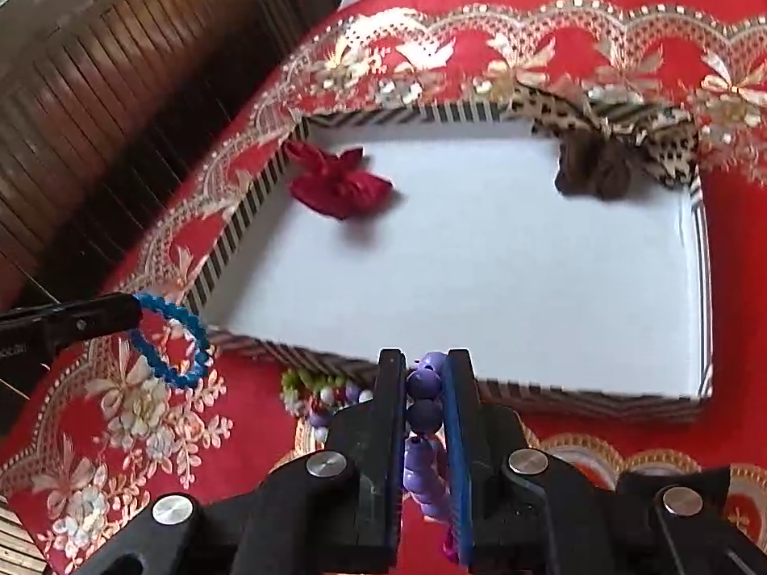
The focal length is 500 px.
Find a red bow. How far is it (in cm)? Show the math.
Position in the image: (334, 189)
Opposite edges: (294, 178), (392, 187)
Size in the image = √((392 − 294)² + (187 − 178)²) = 98 px
Actual size ≈ 7.5 cm
Distance = focal length × actual size ÷ size in the image = 500 × 7.5 ÷ 98 = 38.3 cm
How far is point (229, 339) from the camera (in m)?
0.302
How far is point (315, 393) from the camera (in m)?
0.288
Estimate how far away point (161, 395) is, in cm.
32.7
